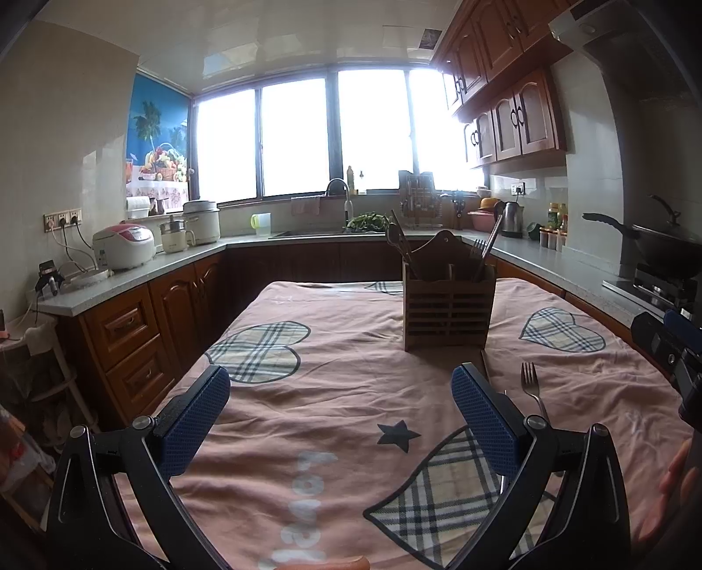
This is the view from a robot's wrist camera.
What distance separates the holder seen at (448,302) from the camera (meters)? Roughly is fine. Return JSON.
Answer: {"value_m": 0.38}
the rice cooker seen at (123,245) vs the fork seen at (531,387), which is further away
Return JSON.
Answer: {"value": "rice cooker"}
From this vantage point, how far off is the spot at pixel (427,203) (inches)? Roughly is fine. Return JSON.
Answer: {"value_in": 68}
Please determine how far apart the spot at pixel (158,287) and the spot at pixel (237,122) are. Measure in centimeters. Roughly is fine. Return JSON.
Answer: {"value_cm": 183}
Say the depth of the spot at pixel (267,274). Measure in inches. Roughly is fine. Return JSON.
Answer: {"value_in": 63}
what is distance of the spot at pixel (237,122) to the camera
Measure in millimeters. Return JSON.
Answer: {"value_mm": 2011}
